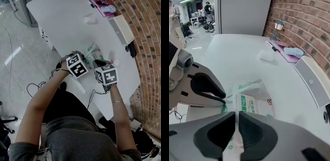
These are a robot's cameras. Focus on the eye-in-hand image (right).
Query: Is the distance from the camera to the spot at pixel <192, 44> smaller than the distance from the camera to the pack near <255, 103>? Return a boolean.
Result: False
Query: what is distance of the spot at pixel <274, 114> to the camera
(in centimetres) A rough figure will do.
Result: 18 cm
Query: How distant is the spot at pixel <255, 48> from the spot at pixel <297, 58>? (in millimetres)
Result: 265 mm
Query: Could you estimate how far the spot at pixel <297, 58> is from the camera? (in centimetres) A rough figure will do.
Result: 37 cm
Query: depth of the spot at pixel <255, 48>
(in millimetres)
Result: 379 mm
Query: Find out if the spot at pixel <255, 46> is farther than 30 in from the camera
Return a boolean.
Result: False
